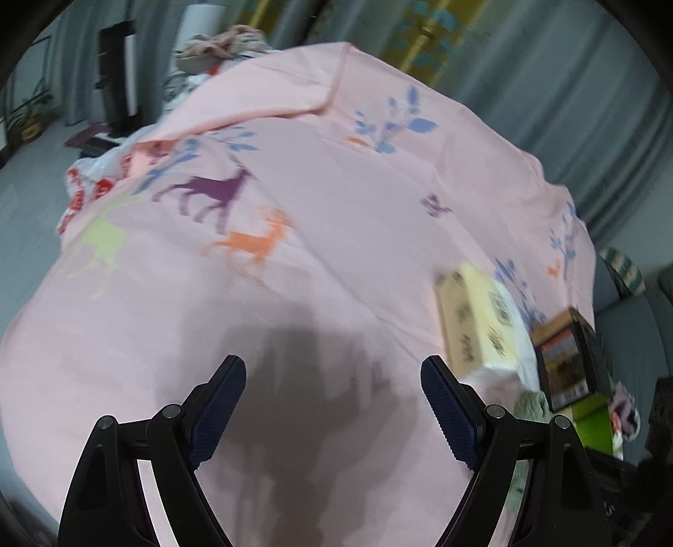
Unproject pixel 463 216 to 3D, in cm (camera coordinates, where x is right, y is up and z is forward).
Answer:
(26.2, 14.5, 46.4)

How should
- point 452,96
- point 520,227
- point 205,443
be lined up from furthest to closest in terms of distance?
point 452,96, point 520,227, point 205,443

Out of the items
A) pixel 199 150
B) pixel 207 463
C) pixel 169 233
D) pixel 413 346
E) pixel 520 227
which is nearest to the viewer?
pixel 207 463

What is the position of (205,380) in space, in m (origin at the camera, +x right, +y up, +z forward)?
(-0.079, -0.057, 0.139)

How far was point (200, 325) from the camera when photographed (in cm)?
15.7

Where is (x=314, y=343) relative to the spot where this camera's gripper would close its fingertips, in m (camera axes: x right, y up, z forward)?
(-0.013, -0.006, 0.056)

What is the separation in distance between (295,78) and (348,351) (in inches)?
20.02

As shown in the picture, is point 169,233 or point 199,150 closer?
point 169,233

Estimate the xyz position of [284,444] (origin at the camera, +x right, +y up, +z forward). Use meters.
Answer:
(-0.030, -0.097, 0.137)

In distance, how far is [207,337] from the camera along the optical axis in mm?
155

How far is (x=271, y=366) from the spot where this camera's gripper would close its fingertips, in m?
0.06

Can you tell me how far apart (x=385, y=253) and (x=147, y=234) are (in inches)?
9.50

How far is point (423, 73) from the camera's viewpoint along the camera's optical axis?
0.66 meters

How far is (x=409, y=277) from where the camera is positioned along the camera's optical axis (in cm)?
28.0

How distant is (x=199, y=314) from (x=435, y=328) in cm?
21.9

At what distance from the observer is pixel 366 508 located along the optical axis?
126 millimetres

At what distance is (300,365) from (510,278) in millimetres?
439

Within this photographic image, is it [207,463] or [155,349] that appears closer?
[207,463]

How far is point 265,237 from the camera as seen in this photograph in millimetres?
213

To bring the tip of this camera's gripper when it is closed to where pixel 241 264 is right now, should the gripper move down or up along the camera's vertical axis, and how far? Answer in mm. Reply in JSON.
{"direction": "up", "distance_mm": 53}

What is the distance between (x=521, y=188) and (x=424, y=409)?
24.48 inches

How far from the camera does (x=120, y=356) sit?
4.70 inches

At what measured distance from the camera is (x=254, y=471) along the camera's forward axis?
0.391ft

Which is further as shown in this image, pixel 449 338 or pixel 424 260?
pixel 424 260

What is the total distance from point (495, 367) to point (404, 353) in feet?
0.28

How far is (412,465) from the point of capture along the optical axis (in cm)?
15.5

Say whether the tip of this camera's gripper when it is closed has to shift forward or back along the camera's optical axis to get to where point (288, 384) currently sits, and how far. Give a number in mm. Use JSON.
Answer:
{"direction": "forward", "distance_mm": 31}
